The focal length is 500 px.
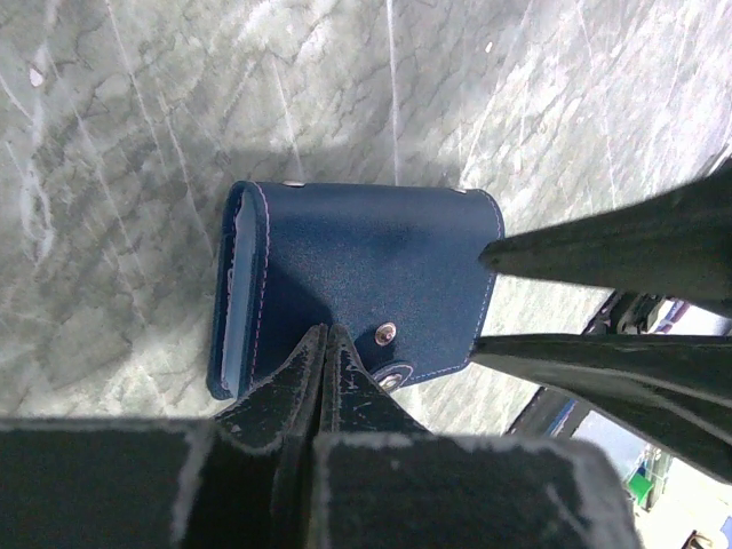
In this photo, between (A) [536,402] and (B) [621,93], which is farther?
(A) [536,402]

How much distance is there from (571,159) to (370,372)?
166mm

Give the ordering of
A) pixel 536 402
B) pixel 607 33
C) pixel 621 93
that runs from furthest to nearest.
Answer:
pixel 536 402 > pixel 621 93 > pixel 607 33

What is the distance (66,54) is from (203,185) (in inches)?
1.67

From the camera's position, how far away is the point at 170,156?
123mm

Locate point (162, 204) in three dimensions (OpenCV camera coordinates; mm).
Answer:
(-53, -18, 126)

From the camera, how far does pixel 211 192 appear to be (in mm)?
134

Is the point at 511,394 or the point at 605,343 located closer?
the point at 605,343

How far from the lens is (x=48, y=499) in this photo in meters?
0.030

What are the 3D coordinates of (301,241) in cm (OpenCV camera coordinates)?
(-1.8, -0.9, 13.4)

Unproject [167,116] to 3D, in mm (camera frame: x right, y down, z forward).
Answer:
(-49, -39, 119)

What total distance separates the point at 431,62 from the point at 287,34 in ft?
0.190

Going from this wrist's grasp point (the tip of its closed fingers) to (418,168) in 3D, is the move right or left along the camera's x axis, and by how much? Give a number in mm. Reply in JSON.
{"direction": "right", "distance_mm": 31}

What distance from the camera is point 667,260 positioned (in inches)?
5.07

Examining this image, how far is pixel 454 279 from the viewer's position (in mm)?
178

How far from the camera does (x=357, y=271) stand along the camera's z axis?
0.490ft

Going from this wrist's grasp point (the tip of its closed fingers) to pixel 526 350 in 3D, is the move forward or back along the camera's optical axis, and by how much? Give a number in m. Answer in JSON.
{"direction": "back", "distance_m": 0.027}

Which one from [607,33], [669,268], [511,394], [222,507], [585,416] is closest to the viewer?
[222,507]

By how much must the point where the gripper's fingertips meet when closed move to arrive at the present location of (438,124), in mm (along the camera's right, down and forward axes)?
(38, -74, 34)

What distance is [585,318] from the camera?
0.364 metres

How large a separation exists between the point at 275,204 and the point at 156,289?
0.137 feet

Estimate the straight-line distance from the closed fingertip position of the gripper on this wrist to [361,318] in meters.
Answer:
0.014

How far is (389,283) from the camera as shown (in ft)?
0.524

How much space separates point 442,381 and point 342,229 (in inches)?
5.74

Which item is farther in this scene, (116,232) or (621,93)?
(621,93)

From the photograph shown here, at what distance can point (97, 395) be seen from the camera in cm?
13.5

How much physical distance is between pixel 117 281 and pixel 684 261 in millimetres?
146
